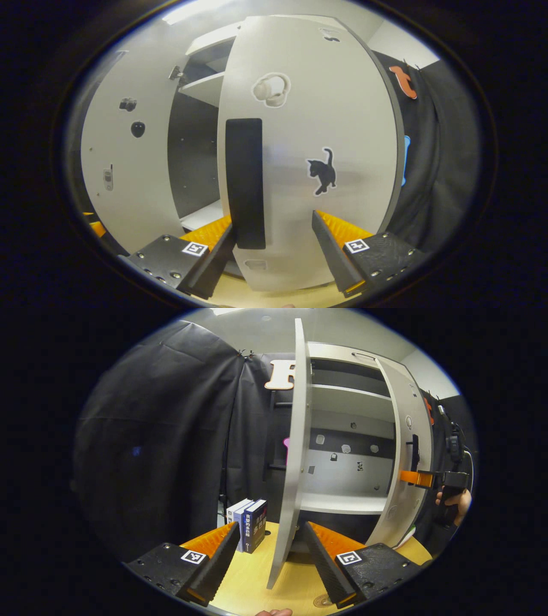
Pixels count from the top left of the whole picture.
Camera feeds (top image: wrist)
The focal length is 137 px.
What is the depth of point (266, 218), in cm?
14.8
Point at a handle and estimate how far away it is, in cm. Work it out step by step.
Position in the image: (244, 179)
Opposite edges: (227, 184), (263, 183)
Apparent span = sqrt((263 - 227)**2 + (184 - 183)**2) = 36 px
Actual span ~ 3.1 cm
Distance from the camera = focal length * actual span / apparent span = 137 * 3.1 / 36 = 11.8 cm
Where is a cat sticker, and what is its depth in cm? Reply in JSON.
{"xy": [323, 171], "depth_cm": 14.6}
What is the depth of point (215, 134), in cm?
49.0
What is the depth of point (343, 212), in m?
0.148
